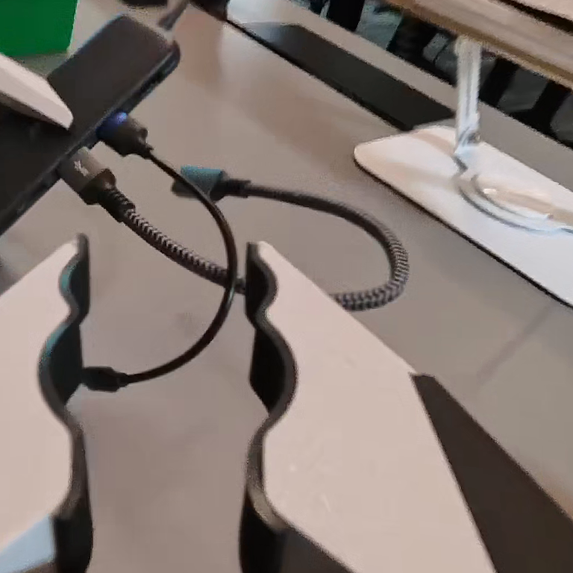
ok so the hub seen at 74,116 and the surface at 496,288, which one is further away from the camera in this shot the surface at 496,288
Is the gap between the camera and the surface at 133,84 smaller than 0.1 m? no
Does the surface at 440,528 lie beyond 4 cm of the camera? yes
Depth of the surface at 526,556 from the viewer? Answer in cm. about 7.2 cm
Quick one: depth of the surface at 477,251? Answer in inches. about 18.3 in
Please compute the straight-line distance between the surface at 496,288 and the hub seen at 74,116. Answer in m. about 0.307 m
